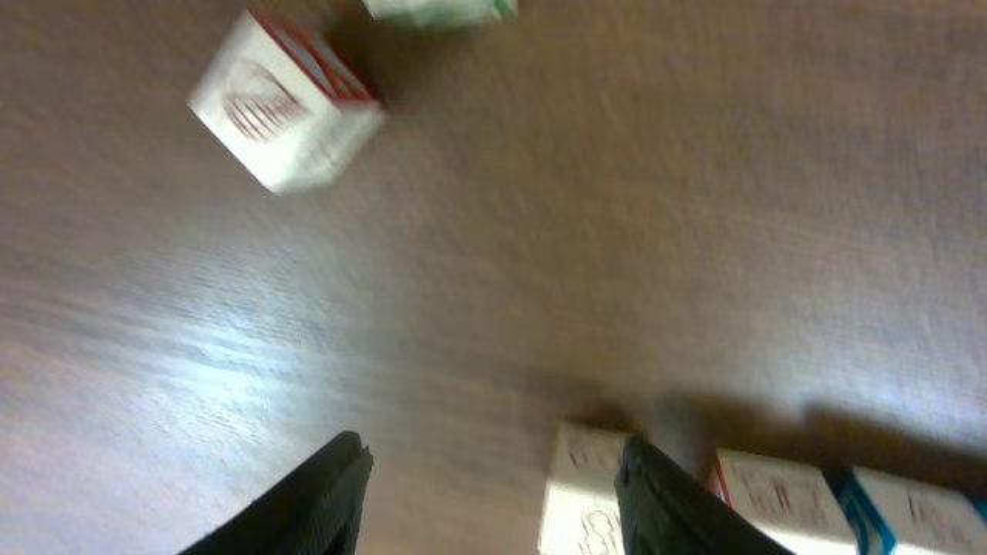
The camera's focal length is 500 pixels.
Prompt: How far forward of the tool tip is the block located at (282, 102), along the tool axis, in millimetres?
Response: 56 mm

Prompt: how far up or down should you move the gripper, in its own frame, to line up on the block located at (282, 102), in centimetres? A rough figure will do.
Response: Up 6 cm

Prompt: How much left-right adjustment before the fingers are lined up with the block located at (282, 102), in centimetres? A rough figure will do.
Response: Left 5 cm

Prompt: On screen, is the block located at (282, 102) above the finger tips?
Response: Yes

